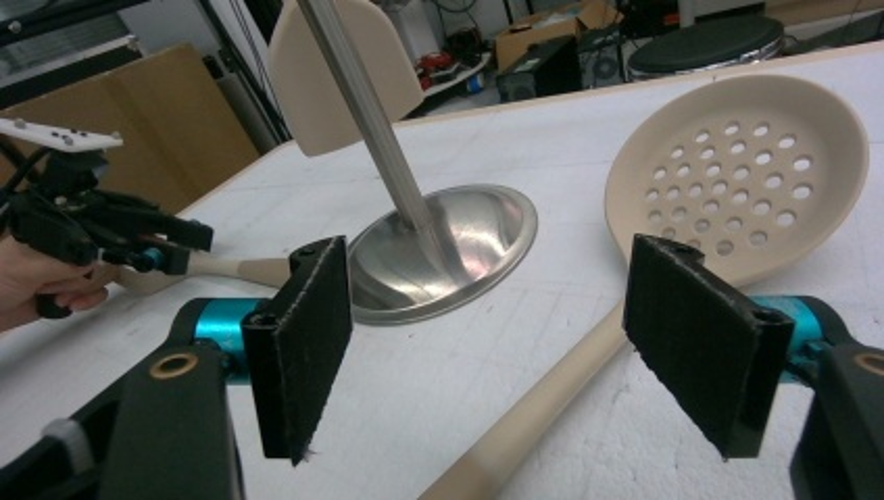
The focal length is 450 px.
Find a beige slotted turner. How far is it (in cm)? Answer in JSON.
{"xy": [739, 176], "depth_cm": 20.1}
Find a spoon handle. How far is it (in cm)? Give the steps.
Position in the image: (474, 478)
Endpoints: (520, 398), (547, 427)
Apparent size = √((547 - 520)² + (427 - 398)²) = 40 px
Physical size ≈ 1.3 cm
Depth = focal length · physical size / apparent size = 450 · 1.3 / 40 = 14.6 cm
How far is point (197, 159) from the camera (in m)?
1.95
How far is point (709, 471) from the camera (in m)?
0.14
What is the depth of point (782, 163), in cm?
18.7
